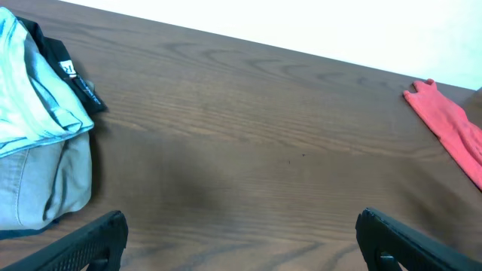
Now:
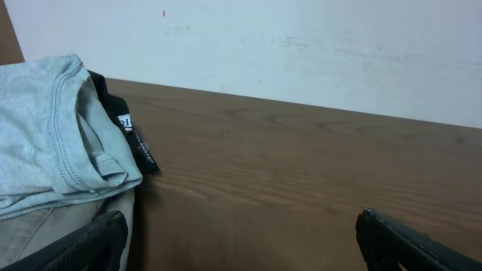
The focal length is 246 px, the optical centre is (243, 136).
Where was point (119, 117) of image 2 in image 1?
[61, 64]
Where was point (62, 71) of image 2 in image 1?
[1, 33]
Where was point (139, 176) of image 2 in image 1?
[91, 123]
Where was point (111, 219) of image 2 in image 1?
on the gripper
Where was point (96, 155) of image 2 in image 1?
[53, 110]
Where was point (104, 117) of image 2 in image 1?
[50, 72]
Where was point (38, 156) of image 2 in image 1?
[8, 116]
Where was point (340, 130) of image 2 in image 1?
[268, 68]
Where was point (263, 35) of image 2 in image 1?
out of view
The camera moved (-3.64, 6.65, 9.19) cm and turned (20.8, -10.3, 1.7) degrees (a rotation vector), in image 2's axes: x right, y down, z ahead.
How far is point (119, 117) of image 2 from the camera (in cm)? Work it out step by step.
Match in image 1: (61, 64)
Lens distortion: small
Corrected for the turn = (61, 64) rotated by (-20.8, 10.3, -1.7) degrees = (126, 162)
Disparity in y = 162 - 117 = 45 px
Pixels from centre = 162 - 136 = 26 px
Depth = (focal length * move down - pixels from centre * move ahead) / disparity = (246 * 6.65 - 26 * 9.19) / 45 = (1635.9 - 238.94) / 45 = 1396.96 / 45 = 31.0 cm
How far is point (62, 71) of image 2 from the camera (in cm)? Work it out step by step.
Match in image 1: (1, 33)
Lens distortion: small
Corrected for the turn = (1, 33) rotated by (-20.8, 10.3, -1.7) degrees = (86, 140)
Disparity in y = 140 - 71 = 69 px
Pixels from centre = 140 - 136 = 4 px
Depth = (focal length * move down - pixels from centre * move ahead) / disparity = (246 * 6.65 - 4 * 9.19) / 69 = (1635.9 - 36.76) / 69 = 1599.14 / 69 = 23.2 cm
